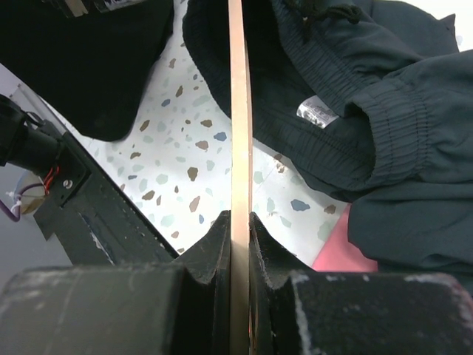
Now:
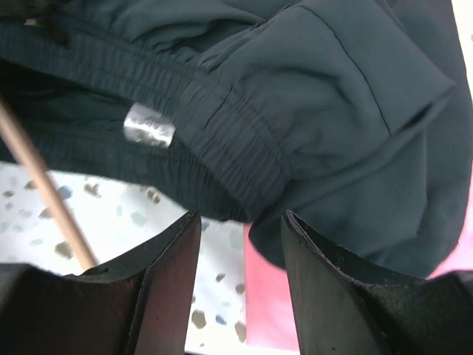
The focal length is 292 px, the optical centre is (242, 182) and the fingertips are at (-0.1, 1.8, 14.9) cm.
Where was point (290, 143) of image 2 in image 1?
[436, 134]
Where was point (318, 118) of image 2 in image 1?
[471, 125]
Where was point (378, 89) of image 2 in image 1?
out of view
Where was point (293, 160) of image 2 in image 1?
[430, 151]
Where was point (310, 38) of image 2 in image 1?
out of view
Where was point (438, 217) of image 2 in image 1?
out of view
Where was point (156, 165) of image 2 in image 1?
[305, 139]
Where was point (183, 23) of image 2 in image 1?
[386, 53]
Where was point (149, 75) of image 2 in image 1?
[338, 84]
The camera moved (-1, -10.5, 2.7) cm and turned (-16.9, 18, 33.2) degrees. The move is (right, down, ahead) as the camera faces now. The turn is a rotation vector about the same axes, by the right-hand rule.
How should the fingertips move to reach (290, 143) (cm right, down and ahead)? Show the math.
Match in image 1: (436, 134)
Lens distortion: small
Corrected for the turn = (436, 134) rotated by (16.9, -18, -33.2) degrees = (265, -23)
Disparity in y = -23 − 143 = -166 px
Pixels from centre = -23 − 182 = -205 px
Depth = (focal length × move down − pixels from centre × move ahead) ÷ disparity = (292 × (-10.5) − (-205) × 2.7) ÷ (-166) = (-3066 − (-553.5)) ÷ (-166) = -2512.5 ÷ (-166) = 15.1 cm
Right of the camera = (x − centre x) × depth ÷ focal length = (290 − 242) × 15.1 ÷ 292 = 2.5 cm
Down from the camera = (y − centre y) × depth ÷ focal length = (143 − 182) × 15.1 ÷ 292 = -2.0 cm
Offset = (right, down, depth) − fingertips = (2.5, -2.0, 15.1) − (-0.1, 1.8, 14.9) = (2.6, -3.8, 0.2) cm
Between the fingers? no
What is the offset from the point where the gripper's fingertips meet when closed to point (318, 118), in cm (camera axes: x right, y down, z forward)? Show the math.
Match in image 1: (471, 125)
Lens distortion: small
Corrected for the turn = (471, 125) rotated by (16.9, -18, -33.2) degrees = (288, -48)
Disparity in y = -48 − 118 = -166 px
Pixels from centre = -48 − 182 = -230 px
Depth = (focal length × move down − pixels from centre × move ahead) ÷ disparity = (292 × (-10.5) − (-230) × 2.7) ÷ (-166) = (-3066 − (-621)) ÷ (-166) = -2445 ÷ (-166) = 14.7 cm
Right of the camera = (x − centre x) × depth ÷ focal length = (318 − 242) × 14.7 ÷ 292 = 3.8 cm
Down from the camera = (y − centre y) × depth ÷ focal length = (118 − 182) × 14.7 ÷ 292 = -3.2 cm
Offset = (right, down, depth) − fingertips = (3.8, -3.2, 14.7) − (-0.1, 1.8, 14.9) = (3.9, -5.0, -0.2) cm
Between the fingers? no
